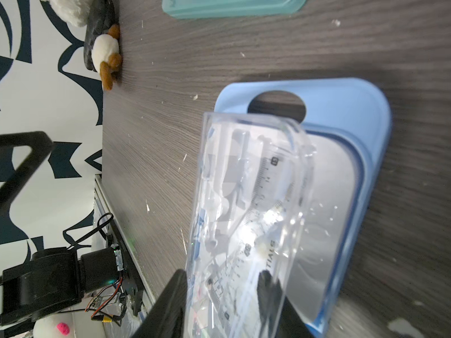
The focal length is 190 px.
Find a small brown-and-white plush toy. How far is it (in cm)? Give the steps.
Position in the image: (106, 57)
Endpoints: (91, 58), (121, 56)
Size in pixels = √((121 − 91)² + (58 − 56)²) = 30 px
Physical size ≈ 5.8 cm
Depth = focal length × physical size ÷ size in pixels = 190 × 5.8 ÷ 30 = 36.7 cm
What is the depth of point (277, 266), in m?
0.093
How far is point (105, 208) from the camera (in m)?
0.502
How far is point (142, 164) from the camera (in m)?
0.308
